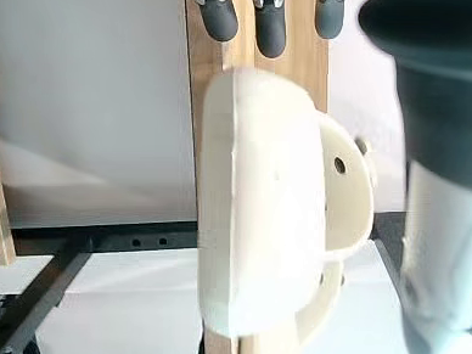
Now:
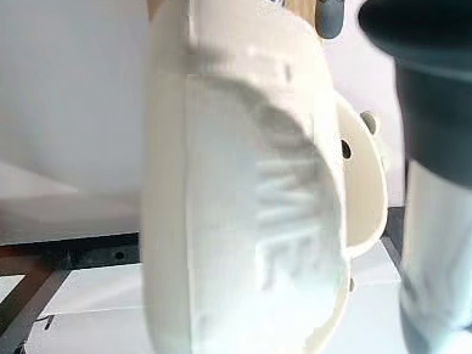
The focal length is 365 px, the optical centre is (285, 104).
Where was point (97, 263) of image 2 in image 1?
[116, 248]
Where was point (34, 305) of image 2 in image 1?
[60, 283]
